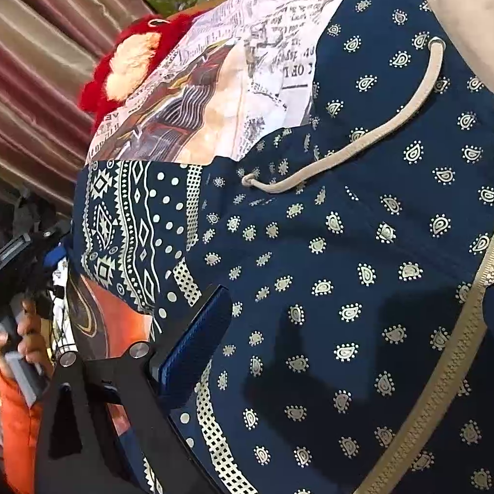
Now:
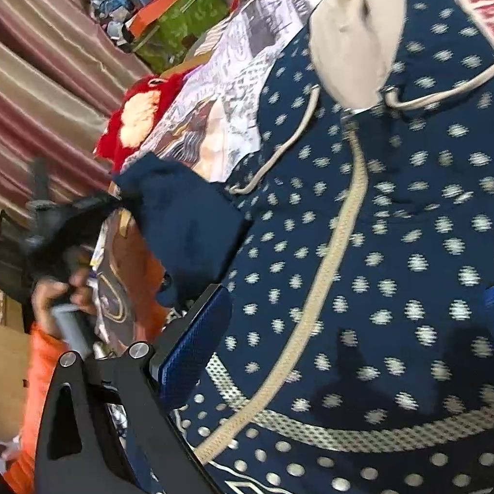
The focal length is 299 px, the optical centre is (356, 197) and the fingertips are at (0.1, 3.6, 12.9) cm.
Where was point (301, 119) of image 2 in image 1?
[414, 90]
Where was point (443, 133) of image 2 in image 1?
out of view
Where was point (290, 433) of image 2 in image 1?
out of view
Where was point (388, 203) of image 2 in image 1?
out of view
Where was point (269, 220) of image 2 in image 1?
[325, 259]
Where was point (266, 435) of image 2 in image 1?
out of view
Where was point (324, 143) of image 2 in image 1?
[447, 141]
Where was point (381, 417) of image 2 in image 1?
out of view
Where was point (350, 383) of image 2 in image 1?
out of view
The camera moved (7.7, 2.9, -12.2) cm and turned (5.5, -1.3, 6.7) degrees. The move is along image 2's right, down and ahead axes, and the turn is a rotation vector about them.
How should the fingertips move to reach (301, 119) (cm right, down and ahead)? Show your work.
Same point in image 1: (414, 90)
Lens distortion: small
Without the rotation = (414, 90) rotated by (-5.5, 1.3, -6.7) degrees = (408, 115)
Parallax in x = 408 - 301 = 107 px
Pixels from centre = 408 - 356 = 52 px
Depth = (focal length · move right - pixels from centre · move ahead) / parallax = (299 · 7.7 - 52 · (-12.2)) / 107 = (2302.3 - (-634.4)) / 107 = 2936.7 / 107 = 27.4 cm
Right of the camera ≈ -5.2 cm
Down from the camera ≈ -7.5 cm
From the fingertips = (right, down, depth) - fingertips = (-5.2, -7.5, 27.4) - (0.1, 3.6, 12.9) = (-5.3, -11.1, 14.5) cm
If I closed now, would that point be between the fingertips? no
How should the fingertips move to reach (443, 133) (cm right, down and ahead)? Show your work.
Same point in image 1: out of view, so can't triangulate
Depth ≈ 21.0 cm
Right of the camera ≈ 6.4 cm
Down from the camera ≈ -4.8 cm
From the fingertips = (right, down, depth) - fingertips = (6.4, -4.8, 21.0) - (0.1, 3.6, 12.9) = (6.3, -8.4, 8.1) cm
If I closed now, would that point be between the fingertips? no
